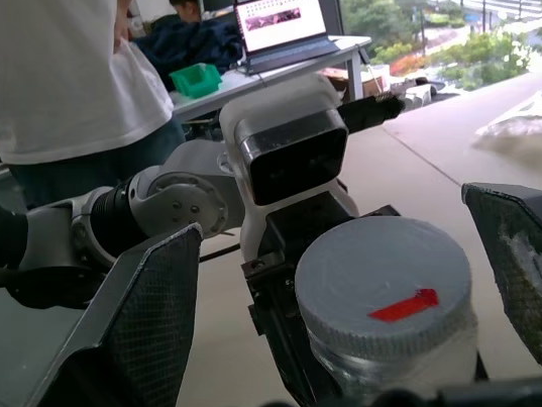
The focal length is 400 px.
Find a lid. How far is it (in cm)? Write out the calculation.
Location: (383, 272)
Endpoints: (296, 290), (470, 285)
Apparent size = √((470 − 296)² + (290 − 285)²) = 174 px
Physical size ≈ 3.9 cm
Depth = focal length × physical size / apparent size = 400 × 3.9 / 174 = 9.0 cm
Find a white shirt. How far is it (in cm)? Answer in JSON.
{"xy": [71, 48], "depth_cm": 88.0}
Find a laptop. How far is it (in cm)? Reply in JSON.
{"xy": [283, 23], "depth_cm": 150.4}
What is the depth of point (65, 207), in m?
0.29
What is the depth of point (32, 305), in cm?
28.5
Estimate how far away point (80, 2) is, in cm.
86.9
